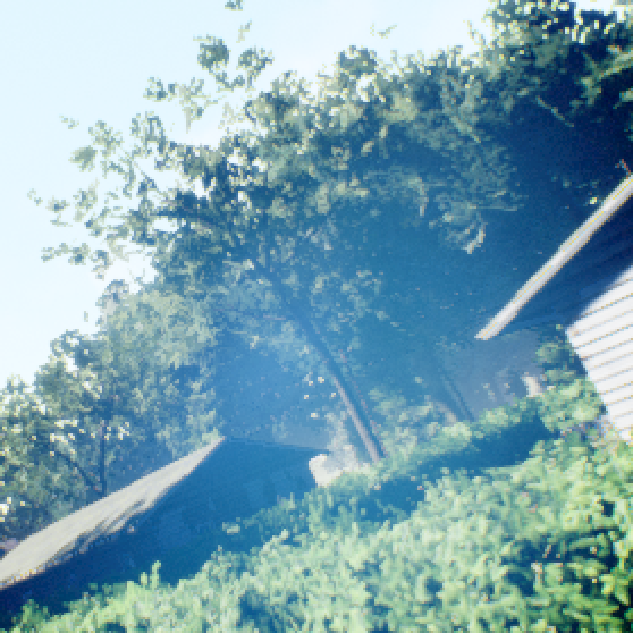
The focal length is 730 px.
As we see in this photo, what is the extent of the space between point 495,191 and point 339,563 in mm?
61469

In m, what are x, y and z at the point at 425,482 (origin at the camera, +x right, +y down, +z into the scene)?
(4.39, 7.21, 32.61)

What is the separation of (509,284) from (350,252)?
20401 mm

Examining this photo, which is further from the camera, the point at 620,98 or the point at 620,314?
the point at 620,98

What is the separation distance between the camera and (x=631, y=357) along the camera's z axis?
1400 centimetres

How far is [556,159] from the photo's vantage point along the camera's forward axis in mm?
71025

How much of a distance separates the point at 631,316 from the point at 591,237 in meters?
1.57

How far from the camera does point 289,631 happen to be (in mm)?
6453

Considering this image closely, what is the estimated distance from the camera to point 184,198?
35.8 metres

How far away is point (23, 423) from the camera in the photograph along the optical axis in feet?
182

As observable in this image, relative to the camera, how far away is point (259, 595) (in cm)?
687

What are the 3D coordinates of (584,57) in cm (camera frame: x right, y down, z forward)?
(2077, -2081, 6382)

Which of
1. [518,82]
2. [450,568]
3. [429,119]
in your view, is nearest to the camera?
[450,568]

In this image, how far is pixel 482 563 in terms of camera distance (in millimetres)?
5396

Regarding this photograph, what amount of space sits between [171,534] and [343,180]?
4898cm

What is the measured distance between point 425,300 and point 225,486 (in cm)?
4343

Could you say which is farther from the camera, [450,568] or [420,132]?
[420,132]

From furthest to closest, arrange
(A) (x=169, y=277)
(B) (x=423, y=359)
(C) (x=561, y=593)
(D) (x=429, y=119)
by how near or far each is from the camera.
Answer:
(B) (x=423, y=359) > (D) (x=429, y=119) > (A) (x=169, y=277) > (C) (x=561, y=593)

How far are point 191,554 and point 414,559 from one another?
1656cm

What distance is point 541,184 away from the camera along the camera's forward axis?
7046 cm

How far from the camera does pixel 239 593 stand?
7.35 meters

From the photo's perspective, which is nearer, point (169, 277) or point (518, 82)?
point (169, 277)

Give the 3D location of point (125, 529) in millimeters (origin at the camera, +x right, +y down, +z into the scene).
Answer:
(-7624, 8435, 27590)
